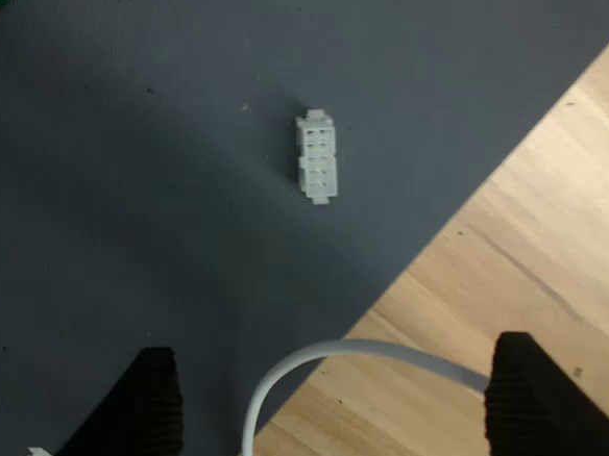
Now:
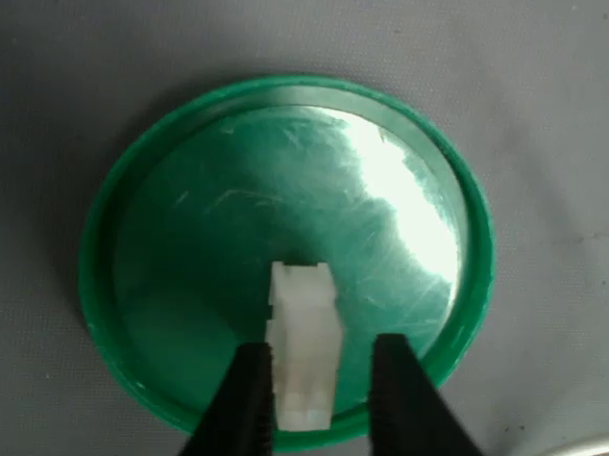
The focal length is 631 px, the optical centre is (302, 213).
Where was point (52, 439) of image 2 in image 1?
out of view
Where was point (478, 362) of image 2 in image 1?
out of view
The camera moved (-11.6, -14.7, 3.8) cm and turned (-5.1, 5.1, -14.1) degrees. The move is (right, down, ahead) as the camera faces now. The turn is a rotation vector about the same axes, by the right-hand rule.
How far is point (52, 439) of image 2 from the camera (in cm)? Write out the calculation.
In image 1: out of view, so can't triangulate
Depth ≈ 15.0 cm
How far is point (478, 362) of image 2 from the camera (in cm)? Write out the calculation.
In image 1: out of view, so can't triangulate
Depth ≈ 15.2 cm
